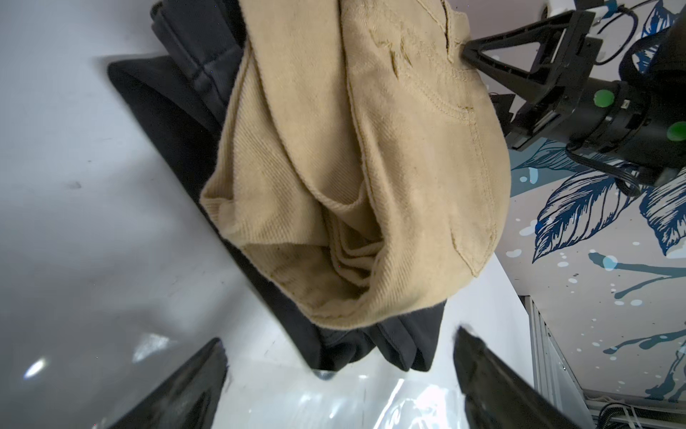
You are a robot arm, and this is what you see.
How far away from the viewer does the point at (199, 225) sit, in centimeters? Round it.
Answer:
12 cm or so.
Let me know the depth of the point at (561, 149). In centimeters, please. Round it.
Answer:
About 37 cm from the camera.
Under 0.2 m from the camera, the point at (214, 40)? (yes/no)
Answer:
yes
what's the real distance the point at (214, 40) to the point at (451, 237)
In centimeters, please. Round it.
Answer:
15 cm
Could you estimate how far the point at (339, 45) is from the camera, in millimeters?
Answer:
It's about 140 mm away.
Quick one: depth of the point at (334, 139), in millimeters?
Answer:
Close to 122 mm.
